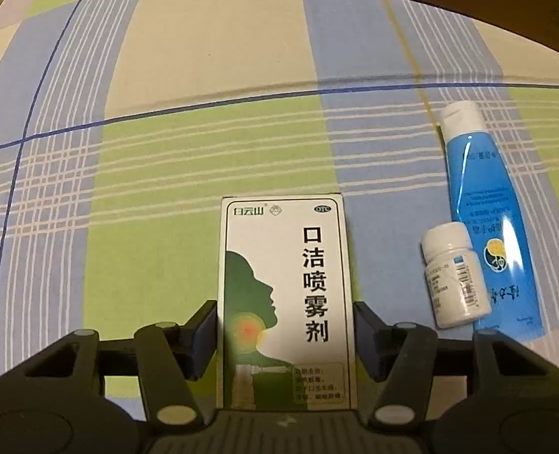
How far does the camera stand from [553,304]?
171 millimetres

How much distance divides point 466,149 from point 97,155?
8.82 inches

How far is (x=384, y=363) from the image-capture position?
106 mm

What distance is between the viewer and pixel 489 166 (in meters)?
0.180

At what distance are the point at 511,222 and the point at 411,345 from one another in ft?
0.430

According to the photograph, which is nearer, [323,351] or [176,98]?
[323,351]

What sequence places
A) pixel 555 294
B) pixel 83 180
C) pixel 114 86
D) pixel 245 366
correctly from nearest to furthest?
pixel 245 366 → pixel 555 294 → pixel 83 180 → pixel 114 86

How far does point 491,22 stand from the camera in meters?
0.251

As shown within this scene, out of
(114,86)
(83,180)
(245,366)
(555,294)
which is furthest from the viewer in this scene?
(114,86)

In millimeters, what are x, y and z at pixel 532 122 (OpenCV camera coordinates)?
(183, -75, 217)

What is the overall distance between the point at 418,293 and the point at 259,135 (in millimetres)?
128

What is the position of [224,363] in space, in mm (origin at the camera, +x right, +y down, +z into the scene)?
(-21, 52, 135)

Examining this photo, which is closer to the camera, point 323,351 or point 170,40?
point 323,351

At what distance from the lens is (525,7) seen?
0.220 metres

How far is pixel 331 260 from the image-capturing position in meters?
0.146

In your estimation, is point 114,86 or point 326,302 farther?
point 114,86

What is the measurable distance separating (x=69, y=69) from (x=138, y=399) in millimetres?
251

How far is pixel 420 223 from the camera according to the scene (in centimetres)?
19.4

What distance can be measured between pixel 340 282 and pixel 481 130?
0.126 m

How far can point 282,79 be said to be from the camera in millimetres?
232

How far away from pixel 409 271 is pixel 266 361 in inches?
3.64

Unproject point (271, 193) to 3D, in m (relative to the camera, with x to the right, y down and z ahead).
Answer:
(-0.005, -0.019, 0.204)

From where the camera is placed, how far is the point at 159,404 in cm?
6.4
